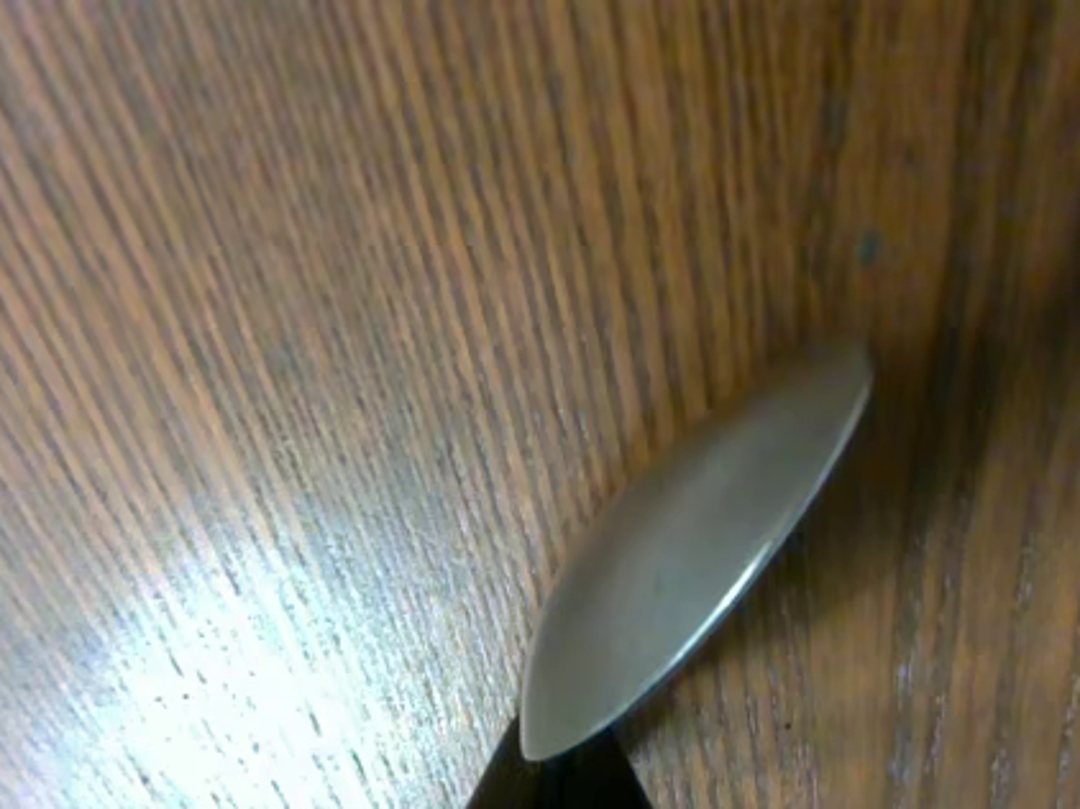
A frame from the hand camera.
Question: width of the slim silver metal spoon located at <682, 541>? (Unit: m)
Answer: 0.014 metres

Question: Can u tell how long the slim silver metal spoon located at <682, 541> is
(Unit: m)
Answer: 0.049 metres

